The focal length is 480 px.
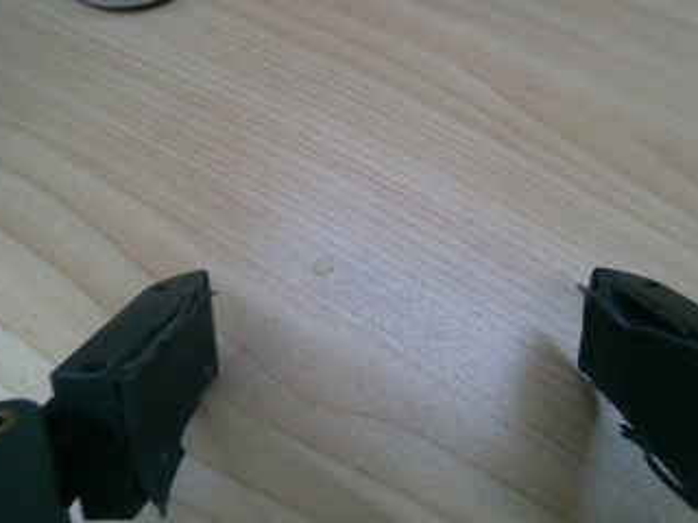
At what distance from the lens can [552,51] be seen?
156 millimetres

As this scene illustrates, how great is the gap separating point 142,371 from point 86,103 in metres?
0.11

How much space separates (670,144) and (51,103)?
0.596 feet

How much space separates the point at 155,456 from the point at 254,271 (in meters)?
0.05

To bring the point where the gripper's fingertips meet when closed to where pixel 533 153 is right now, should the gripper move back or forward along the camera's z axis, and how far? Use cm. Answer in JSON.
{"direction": "forward", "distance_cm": 2.1}

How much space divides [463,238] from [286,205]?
4.6cm

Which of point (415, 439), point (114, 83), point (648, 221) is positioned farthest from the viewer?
point (114, 83)

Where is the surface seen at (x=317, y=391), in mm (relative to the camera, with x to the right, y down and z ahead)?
(-7, 27, 100)

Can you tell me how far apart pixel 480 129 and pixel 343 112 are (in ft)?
0.13

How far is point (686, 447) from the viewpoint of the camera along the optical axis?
2.48 inches

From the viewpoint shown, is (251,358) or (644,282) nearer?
(644,282)

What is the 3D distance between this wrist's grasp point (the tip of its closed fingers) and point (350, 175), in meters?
0.04

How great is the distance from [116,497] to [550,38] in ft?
0.57

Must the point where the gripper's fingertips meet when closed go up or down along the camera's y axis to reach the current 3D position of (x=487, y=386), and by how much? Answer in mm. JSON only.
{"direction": "down", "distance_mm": 20}

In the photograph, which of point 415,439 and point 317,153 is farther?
point 317,153

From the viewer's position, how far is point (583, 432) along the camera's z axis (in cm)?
9.6

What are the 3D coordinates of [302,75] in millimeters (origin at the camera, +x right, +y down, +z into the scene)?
(-15, -58, 148)

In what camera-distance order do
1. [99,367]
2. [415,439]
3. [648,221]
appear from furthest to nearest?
1. [648,221]
2. [415,439]
3. [99,367]

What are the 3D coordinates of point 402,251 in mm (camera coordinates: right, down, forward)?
(13, -2, 117)

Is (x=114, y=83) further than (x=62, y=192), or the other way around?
(x=114, y=83)

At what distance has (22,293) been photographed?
4.34 inches

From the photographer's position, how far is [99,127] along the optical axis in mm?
136

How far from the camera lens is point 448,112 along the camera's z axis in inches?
5.53

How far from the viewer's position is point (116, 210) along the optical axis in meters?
0.12

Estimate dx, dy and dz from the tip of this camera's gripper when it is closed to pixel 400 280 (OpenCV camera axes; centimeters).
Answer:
(0.1, -0.2, 0.1)

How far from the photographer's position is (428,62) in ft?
0.50

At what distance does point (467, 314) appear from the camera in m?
0.11
